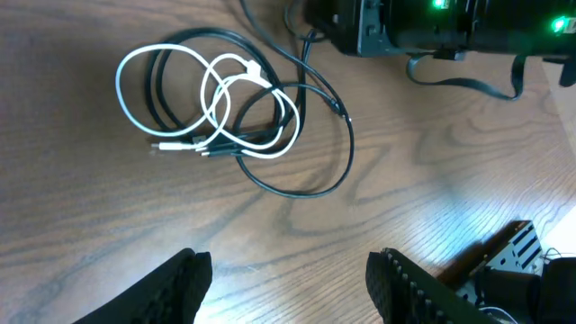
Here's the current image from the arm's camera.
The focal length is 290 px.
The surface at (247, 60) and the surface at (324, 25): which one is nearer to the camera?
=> surface at (324, 25)
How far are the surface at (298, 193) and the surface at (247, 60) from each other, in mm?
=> 155
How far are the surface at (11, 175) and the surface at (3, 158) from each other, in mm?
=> 13
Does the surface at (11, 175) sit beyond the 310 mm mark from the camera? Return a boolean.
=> False
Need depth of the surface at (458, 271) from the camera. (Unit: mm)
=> 426
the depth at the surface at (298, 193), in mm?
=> 320
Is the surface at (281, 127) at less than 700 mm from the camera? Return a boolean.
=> True
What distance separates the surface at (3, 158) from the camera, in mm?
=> 207
